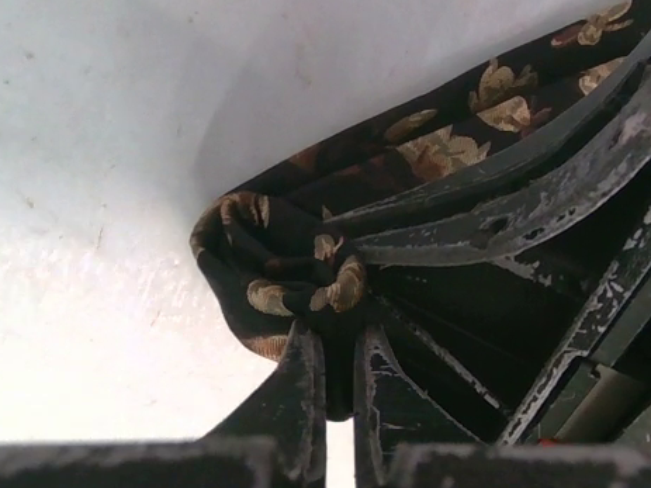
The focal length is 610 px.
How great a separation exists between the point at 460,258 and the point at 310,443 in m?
0.061

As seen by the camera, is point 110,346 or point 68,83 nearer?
point 68,83

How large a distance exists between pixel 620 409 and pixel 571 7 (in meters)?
0.159

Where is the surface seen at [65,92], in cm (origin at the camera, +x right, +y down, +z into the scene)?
(-6.4, -3.7, 15.3)

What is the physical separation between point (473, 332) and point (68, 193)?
110 mm

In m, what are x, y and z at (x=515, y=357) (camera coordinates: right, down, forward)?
(0.044, 0.027, 0.138)

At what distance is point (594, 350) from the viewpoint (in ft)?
0.359

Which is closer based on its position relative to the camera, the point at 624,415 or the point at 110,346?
the point at 624,415

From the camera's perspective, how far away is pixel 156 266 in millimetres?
180

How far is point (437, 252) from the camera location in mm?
129

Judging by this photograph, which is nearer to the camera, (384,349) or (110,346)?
(384,349)

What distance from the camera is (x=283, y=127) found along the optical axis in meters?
0.183

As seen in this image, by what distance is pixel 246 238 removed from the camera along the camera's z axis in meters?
0.161

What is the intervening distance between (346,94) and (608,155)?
0.348 ft

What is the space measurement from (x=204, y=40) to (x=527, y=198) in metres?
0.097

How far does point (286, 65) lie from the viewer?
17.6cm

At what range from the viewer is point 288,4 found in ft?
0.558

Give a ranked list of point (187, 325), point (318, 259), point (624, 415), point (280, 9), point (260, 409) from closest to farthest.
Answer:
point (260, 409)
point (624, 415)
point (318, 259)
point (280, 9)
point (187, 325)

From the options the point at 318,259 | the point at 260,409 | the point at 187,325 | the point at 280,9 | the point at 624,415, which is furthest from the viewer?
the point at 187,325

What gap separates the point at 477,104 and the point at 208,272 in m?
0.109

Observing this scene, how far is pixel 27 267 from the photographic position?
0.538 ft

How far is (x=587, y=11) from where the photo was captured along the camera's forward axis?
0.220 metres

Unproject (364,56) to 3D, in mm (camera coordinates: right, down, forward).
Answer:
(12, -57, 186)
